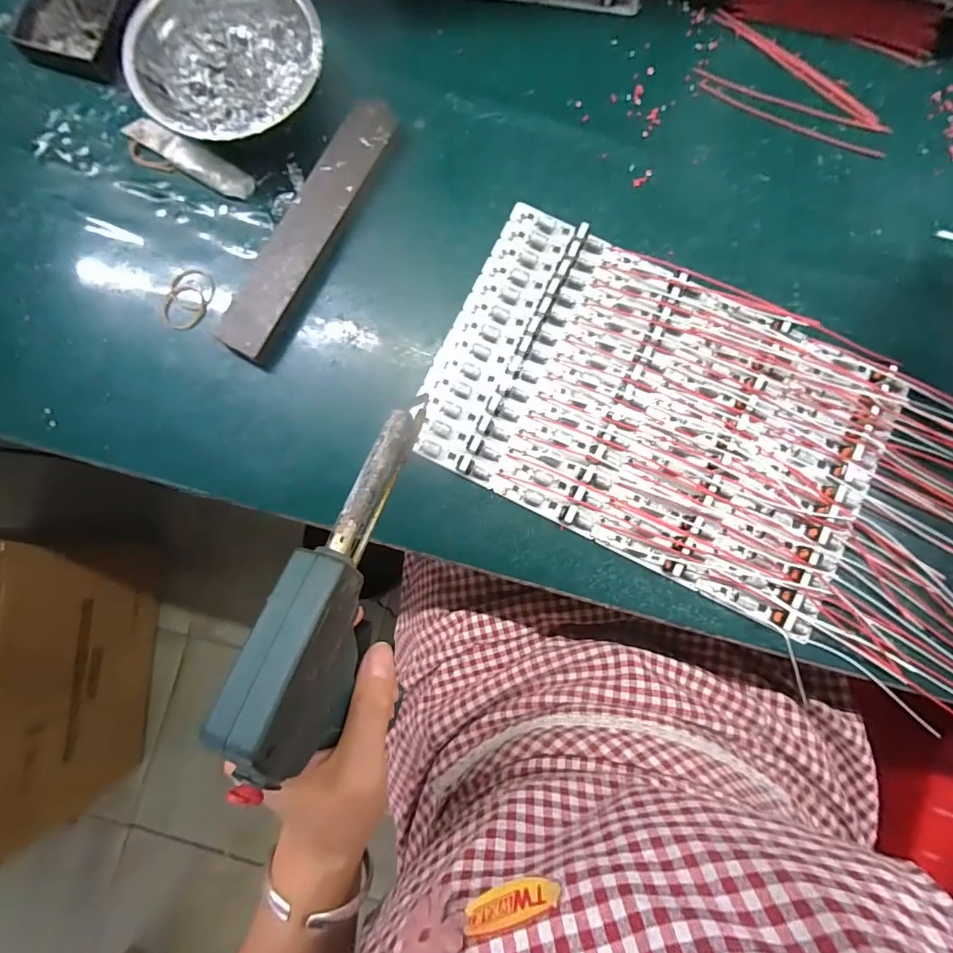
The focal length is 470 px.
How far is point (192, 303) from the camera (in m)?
0.324
